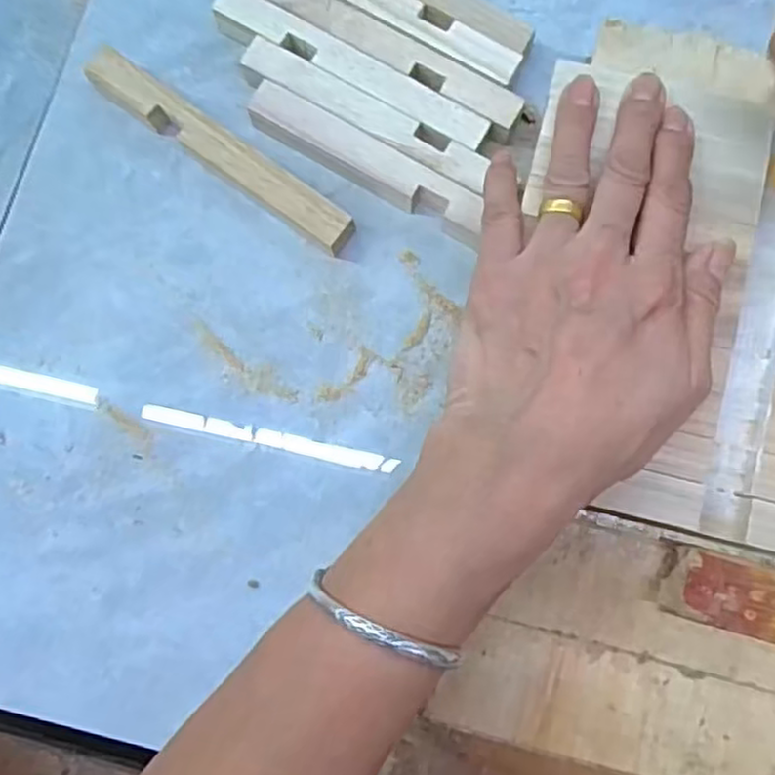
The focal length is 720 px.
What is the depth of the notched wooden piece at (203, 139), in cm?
35.9
